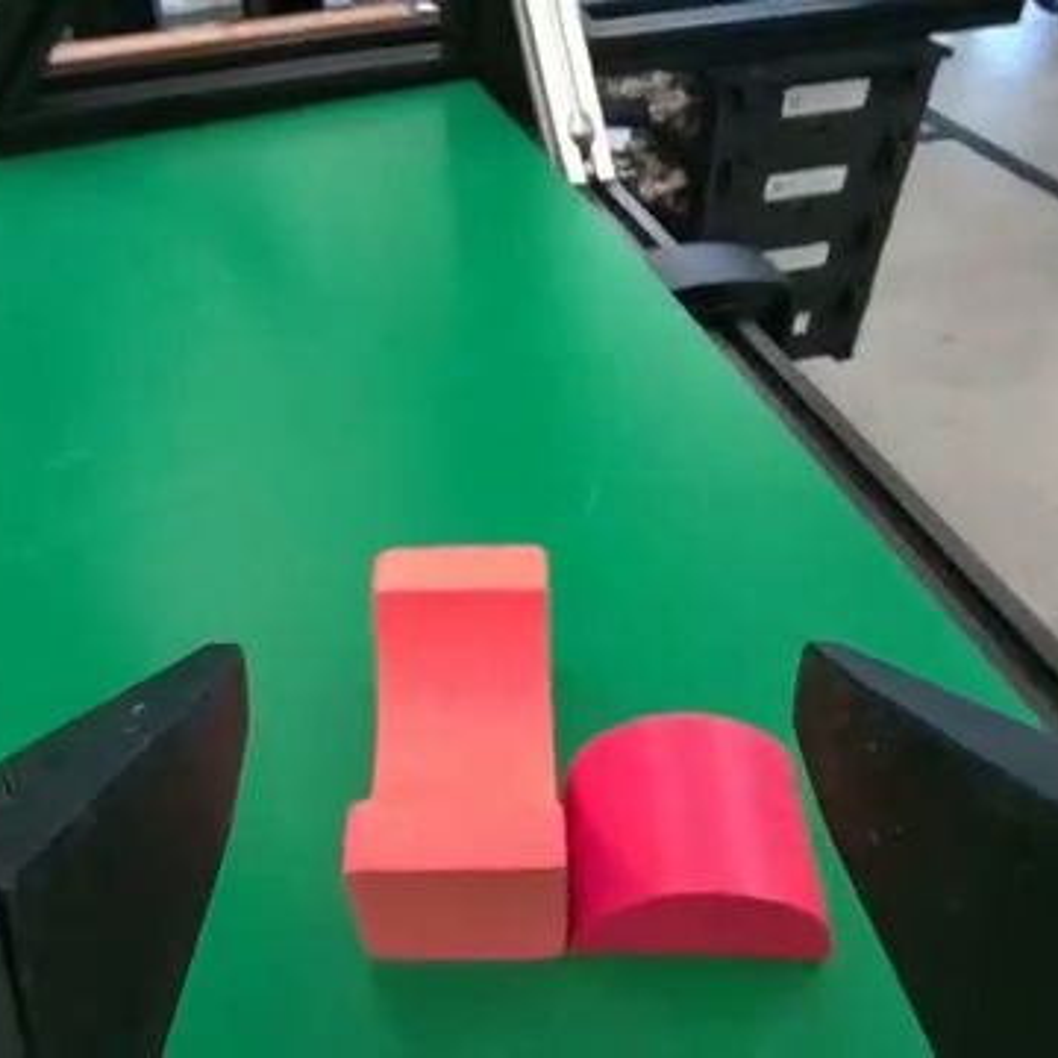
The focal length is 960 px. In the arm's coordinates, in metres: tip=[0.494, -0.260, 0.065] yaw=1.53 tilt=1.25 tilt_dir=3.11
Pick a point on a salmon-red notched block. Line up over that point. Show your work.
Salmon-red notched block: pixel (459, 750)
Going straight down, the gripper lands at: (519, 856)
Offset right in the image ≈ -0.008 m
Offset up in the image ≈ 0.019 m
Image right, in the arm's axes = (cos(yaw), sin(yaw)) = (cos(1.53), sin(1.53)) = (0.041, 0.999)
Image up, in the arm's axes = (-sin(yaw), cos(yaw)) = (-0.999, 0.041)
Move = offset right × image right + offset up × image up = -0.008 × (0.041, 0.999) + 0.019 × (-0.999, 0.041) = (-0.019, -0.007) m
Target = tip + move = (0.494, -0.260) + (-0.019, -0.007) = (0.475, -0.267) m
Distance to move = √((-0.019)² + (-0.007)²) = 0.02025 m
Lined up before the move (within 0.02 m)? 0.02025 ≥ 0.02, so no
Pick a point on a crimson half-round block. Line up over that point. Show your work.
Crimson half-round block: pixel (692, 844)
Going straight down, the gripper lands at: (519, 856)
Offset right in the image ≈ 0.024 m
Offset up in the image ≈ 0.003 m
Image right, in the arm's axes = (cos(yaw), sin(yaw)) = (cos(1.53), sin(1.53)) = (0.041, 0.999)
Image up, in the arm's axes = (-sin(yaw), cos(yaw)) = (-0.999, 0.041)
Move = offset right × image right + offset up × image up = 0.024 × (0.041, 0.999) + 0.003 × (-0.999, 0.041) = (-0.002, 0.024) m
Target = tip + move = (0.494, -0.260) + (-0.002, 0.024) = (0.492, -0.236) m
Distance to move = √((-0.002)² + 0.024²) = 0.024 m
Lined up before the move (within 0.02 m)? 0.024 ≥ 0.02, so no
